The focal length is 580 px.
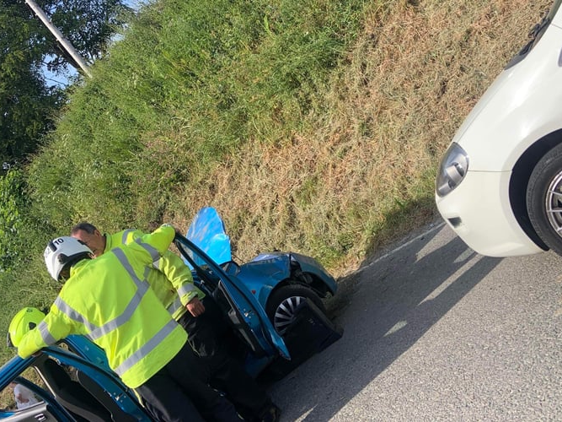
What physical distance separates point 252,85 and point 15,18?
15.1 meters

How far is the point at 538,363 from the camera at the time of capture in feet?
10.8

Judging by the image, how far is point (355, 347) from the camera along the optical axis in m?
4.81

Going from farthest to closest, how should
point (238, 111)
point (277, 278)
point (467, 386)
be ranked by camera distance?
point (238, 111)
point (277, 278)
point (467, 386)

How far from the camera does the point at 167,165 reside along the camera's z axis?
33.9ft

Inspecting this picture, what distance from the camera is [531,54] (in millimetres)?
3676

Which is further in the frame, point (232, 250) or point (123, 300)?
point (232, 250)

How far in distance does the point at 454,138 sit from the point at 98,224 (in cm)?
932

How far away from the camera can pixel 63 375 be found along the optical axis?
405 cm

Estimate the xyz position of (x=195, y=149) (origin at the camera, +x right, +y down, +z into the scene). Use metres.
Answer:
(-1.45, -1.03, 9.68)

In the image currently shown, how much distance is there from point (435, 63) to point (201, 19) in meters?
4.86

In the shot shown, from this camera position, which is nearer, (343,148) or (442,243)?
(442,243)

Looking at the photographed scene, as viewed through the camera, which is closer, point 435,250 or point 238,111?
point 435,250

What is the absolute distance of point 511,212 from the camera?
12.4 ft

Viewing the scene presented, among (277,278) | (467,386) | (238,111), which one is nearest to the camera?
(467,386)

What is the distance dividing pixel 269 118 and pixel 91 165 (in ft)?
17.5

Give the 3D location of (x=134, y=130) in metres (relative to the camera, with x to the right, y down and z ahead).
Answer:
(-2.82, -1.55, 11.08)

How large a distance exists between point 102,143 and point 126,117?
0.91 m

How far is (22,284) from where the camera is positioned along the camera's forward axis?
45.7 ft

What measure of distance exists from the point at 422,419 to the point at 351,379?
3.30 ft

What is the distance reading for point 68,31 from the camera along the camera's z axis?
72.3ft

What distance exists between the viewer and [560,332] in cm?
342

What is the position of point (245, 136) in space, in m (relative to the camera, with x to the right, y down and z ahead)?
(-0.54, -1.15, 8.86)
